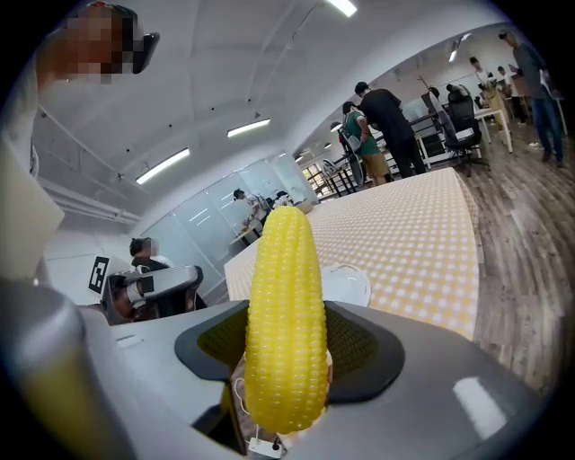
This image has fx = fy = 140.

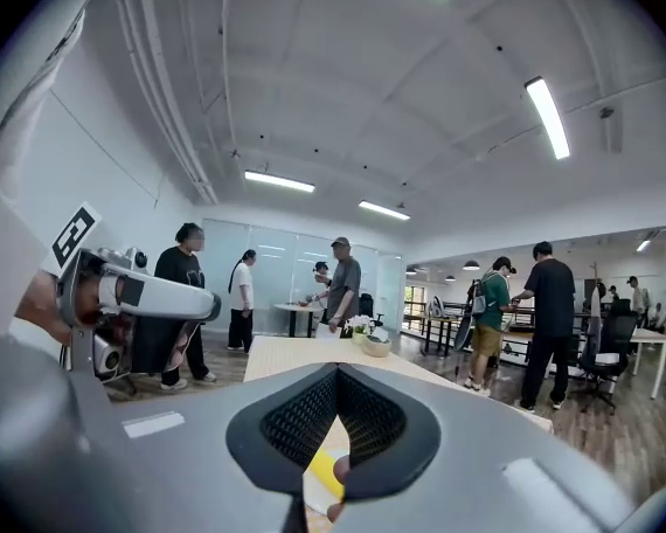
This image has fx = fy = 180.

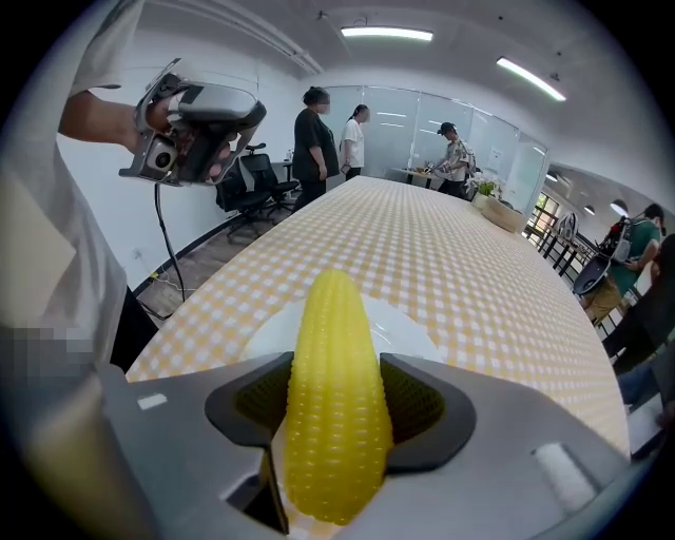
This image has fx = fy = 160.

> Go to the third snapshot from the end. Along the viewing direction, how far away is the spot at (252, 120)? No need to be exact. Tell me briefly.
About 11 feet from the camera.
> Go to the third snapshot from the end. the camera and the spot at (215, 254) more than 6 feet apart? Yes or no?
Yes.
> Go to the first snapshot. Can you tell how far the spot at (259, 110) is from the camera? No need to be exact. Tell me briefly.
The depth is 10 feet.
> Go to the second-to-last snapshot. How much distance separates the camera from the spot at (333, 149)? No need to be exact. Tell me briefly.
Estimated at 10 feet.
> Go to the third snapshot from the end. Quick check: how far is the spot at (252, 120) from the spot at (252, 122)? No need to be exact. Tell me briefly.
About 3 feet, straight-line.
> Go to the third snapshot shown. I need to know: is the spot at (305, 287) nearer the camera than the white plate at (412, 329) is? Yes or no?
No.
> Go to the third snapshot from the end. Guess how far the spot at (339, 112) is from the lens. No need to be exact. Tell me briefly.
9 feet, roughly.
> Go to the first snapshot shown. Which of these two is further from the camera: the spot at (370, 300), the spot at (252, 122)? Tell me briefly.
The spot at (252, 122) lies farther out.
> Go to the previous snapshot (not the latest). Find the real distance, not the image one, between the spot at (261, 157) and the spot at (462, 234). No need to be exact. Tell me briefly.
15 feet
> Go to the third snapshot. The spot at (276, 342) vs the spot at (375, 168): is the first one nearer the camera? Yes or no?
Yes.
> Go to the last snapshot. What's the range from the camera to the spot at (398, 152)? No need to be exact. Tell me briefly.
8 feet or so.
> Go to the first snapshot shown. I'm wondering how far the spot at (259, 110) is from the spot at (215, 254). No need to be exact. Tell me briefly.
Best guess: 14 feet.
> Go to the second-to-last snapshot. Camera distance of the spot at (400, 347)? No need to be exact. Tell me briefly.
It's about 11 feet away.
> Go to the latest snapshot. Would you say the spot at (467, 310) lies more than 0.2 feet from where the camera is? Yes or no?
Yes.
